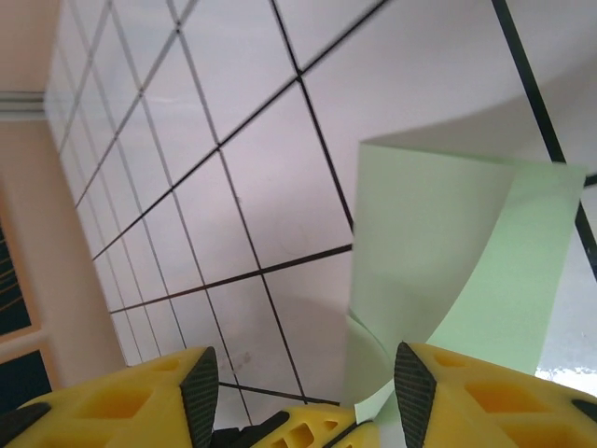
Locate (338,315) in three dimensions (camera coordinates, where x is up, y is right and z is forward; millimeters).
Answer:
(-54, 25, 228)

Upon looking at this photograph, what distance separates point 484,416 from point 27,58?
76.1cm

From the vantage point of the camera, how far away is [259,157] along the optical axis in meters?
0.248

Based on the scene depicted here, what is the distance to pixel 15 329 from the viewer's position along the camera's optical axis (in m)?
0.616

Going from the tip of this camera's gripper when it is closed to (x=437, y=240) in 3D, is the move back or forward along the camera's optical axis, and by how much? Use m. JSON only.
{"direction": "forward", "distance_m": 0.076}

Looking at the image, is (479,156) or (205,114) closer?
(479,156)

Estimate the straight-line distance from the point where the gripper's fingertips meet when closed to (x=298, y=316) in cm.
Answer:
16.7

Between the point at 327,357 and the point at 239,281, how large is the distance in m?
0.100

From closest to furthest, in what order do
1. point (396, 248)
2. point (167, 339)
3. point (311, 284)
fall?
point (396, 248)
point (311, 284)
point (167, 339)

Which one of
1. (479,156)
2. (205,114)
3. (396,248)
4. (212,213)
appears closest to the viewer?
(479,156)

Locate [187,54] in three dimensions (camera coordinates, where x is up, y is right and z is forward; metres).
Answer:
(0.134, -0.086, 0.283)

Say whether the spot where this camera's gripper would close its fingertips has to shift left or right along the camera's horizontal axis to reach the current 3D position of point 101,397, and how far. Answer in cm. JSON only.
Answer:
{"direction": "left", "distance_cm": 3.9}

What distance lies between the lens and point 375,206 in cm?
18.9

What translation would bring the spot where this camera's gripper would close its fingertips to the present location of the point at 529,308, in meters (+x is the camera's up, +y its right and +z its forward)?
(0.002, 0.091, 0.053)

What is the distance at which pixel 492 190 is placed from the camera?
146 millimetres

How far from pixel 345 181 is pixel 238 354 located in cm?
21.1

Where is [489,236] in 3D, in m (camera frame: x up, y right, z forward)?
(-0.004, 0.079, 0.151)

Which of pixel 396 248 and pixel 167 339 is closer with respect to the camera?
pixel 396 248

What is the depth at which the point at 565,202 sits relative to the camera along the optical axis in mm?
129

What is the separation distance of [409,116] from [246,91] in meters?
0.121

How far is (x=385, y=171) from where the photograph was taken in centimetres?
18.0

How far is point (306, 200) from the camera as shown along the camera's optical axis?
0.738 ft

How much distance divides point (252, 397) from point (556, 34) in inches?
13.05

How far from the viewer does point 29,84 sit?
645mm

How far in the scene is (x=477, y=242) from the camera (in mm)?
155

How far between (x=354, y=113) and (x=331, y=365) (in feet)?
0.523

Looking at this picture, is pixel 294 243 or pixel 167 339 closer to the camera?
pixel 294 243
